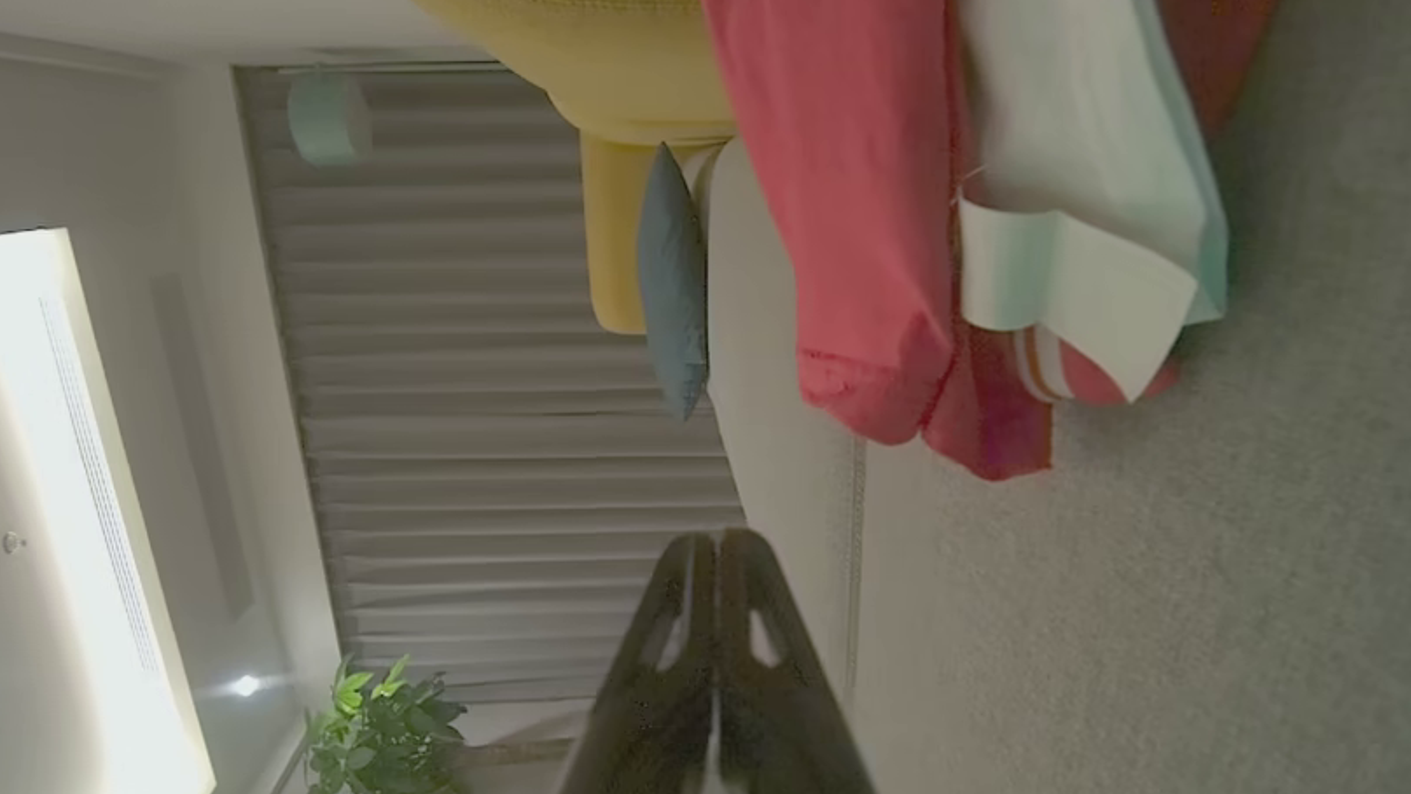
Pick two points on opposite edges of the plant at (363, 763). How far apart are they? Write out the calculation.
Actual span ≈ 59.5 cm
Edge pixels: (310, 766), (457, 759)
Span in the image = √((457 − 310)² + (766 − 759)²) = 147 px
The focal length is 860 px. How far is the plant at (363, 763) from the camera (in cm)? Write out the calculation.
Distance = focal length × actual span ÷ span in the image = 860 × 59.5 ÷ 147 = 348.1 cm
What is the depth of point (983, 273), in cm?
17.9
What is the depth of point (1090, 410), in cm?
20.8
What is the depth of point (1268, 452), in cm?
15.5
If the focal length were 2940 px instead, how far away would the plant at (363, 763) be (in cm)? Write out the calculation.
Distance = focal length × actual span ÷ span in the image = 2940 × 59.5 ÷ 147 = 1190.0 cm
